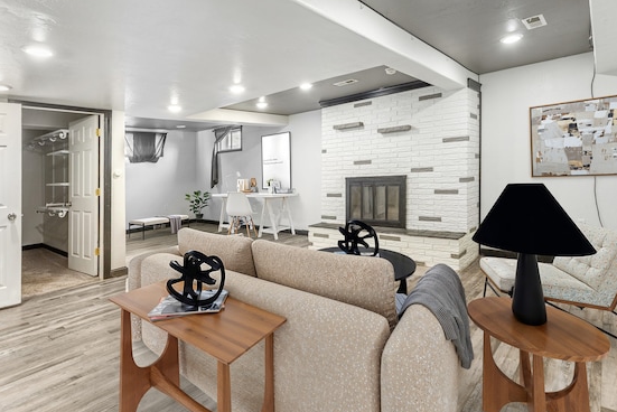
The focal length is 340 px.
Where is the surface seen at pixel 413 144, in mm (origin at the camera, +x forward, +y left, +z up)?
(4598, -1454, 848)

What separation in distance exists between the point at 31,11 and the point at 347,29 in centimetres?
181

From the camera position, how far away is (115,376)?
212 centimetres

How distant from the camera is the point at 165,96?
3771 millimetres

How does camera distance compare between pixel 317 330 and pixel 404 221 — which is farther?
pixel 404 221

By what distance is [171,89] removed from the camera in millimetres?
3457

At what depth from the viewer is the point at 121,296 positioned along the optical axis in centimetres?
169

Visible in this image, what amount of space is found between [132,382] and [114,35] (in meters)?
2.05

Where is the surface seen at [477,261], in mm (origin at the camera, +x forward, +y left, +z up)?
(4486, -2251, -731)

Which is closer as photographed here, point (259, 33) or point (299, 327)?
point (299, 327)

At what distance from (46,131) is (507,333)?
6756mm

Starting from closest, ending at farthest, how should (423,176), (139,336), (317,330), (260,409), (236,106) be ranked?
(317,330), (260,409), (139,336), (423,176), (236,106)

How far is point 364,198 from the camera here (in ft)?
16.9

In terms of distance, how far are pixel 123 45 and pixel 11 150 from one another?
1974 millimetres

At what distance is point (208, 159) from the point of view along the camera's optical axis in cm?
858

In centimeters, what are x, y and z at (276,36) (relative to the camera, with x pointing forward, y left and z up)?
(223, 22, 115)

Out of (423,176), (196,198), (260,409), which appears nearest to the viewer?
(260,409)

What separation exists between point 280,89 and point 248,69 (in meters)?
0.72

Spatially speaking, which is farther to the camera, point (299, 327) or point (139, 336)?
point (139, 336)

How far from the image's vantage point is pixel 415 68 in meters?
3.23

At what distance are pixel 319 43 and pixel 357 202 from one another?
313 centimetres

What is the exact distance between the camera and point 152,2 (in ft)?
5.74

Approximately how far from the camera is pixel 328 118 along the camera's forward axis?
549cm
